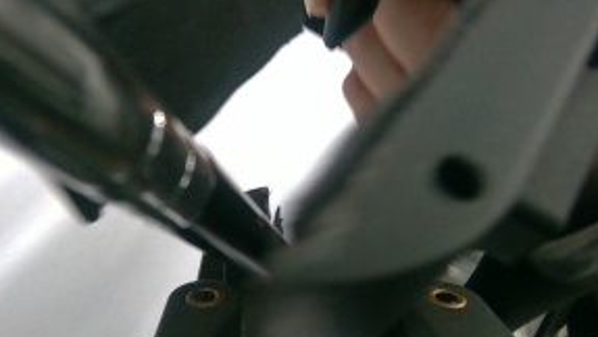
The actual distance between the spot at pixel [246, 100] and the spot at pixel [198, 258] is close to 0.142 m.
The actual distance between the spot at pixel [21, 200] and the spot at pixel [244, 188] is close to 0.117 m.
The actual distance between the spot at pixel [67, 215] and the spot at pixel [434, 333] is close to 0.177 m.
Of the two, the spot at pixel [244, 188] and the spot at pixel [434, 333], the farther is the spot at pixel [244, 188].
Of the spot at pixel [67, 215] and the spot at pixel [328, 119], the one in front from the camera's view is the spot at pixel [67, 215].
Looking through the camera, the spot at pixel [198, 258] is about 0.211 m away.
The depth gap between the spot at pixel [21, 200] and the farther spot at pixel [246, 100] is 0.134 m.
